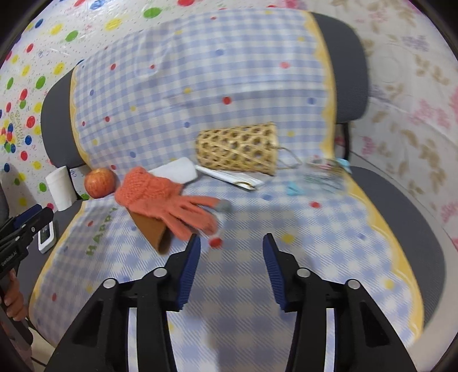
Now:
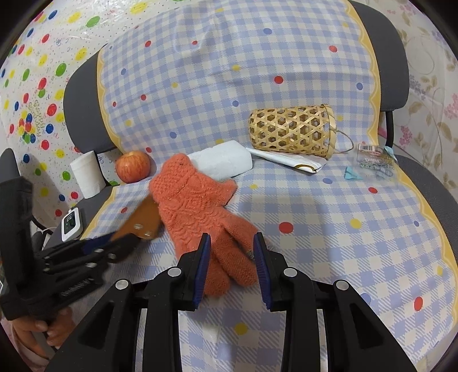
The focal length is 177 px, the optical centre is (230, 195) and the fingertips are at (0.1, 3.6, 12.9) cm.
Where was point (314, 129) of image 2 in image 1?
[256, 148]
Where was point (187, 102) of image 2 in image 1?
[144, 124]
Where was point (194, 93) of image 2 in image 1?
[150, 115]
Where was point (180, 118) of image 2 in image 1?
[138, 139]
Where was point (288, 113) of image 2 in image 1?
[232, 133]
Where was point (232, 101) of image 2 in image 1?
[183, 123]
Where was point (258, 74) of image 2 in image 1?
[207, 96]
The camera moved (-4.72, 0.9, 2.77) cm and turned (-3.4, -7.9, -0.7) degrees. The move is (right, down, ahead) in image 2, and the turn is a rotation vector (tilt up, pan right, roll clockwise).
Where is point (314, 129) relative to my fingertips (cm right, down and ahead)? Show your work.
Same point in image 1: (256, 148)
Lens distortion: too large to triangulate
Depth by eye ≈ 22.4 cm
Right of the camera ≈ 12.2 cm
Down from the camera ≈ -9.5 cm
From the fingertips = (right, down, depth) − fingertips = (12.2, -9.5, 22.4) − (0.1, 3.6, 12.9) = (12.1, -13.1, 9.5) cm
If I closed now, would that point be between the fingertips? no
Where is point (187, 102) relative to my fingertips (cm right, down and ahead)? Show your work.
Same point in image 1: (144, 124)
Lens distortion: too large to triangulate
Depth by eye ≈ 27.7 cm
Right of the camera ≈ -7.7 cm
Down from the camera ≈ -16.6 cm
From the fingertips = (right, down, depth) − fingertips = (-7.7, -16.6, 27.7) − (0.1, 3.6, 12.9) = (-7.8, -20.2, 14.8) cm
If I closed now, would that point be between the fingertips? no
